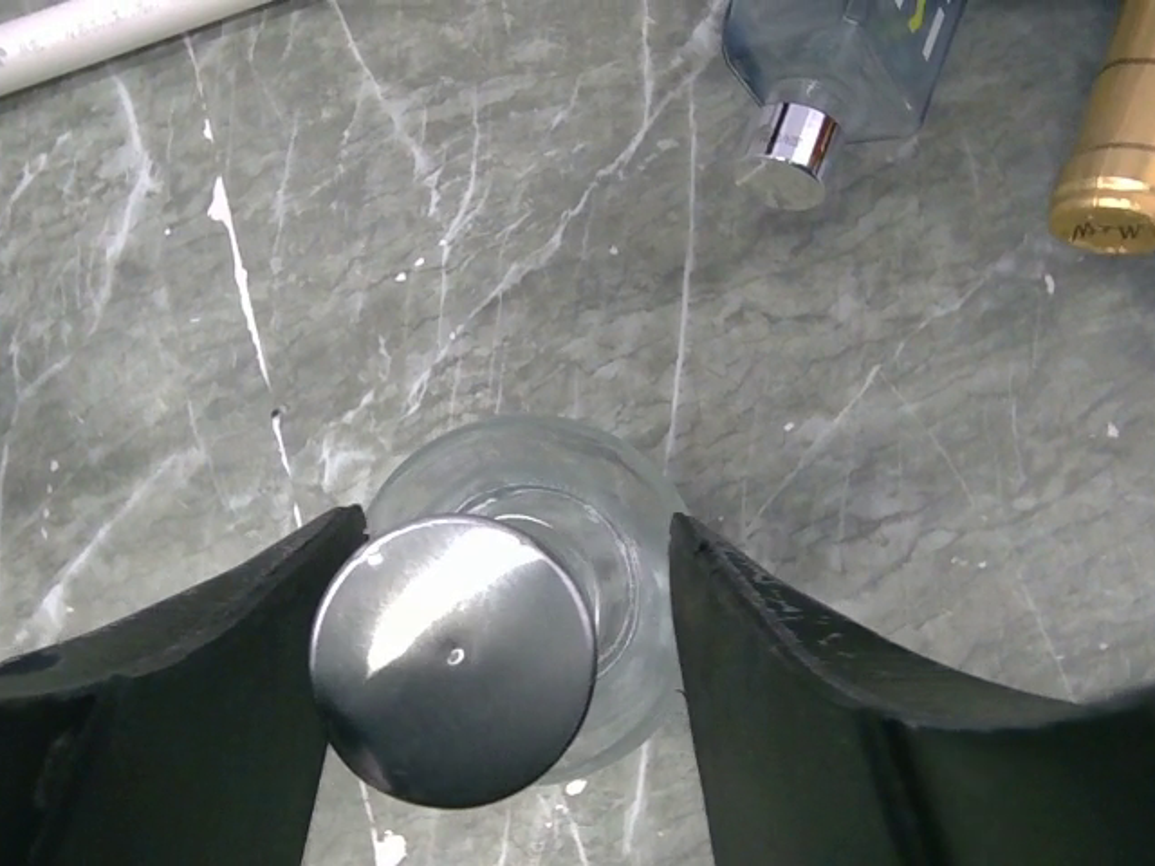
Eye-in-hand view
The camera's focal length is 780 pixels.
Can I get the width of the silver cap at (x=452, y=635)?
3.2 cm
How do the gold-capped dark bottle at (x=1121, y=193) and the white PVC pipe at (x=64, y=49) compare, which is closer to the camera?
The gold-capped dark bottle
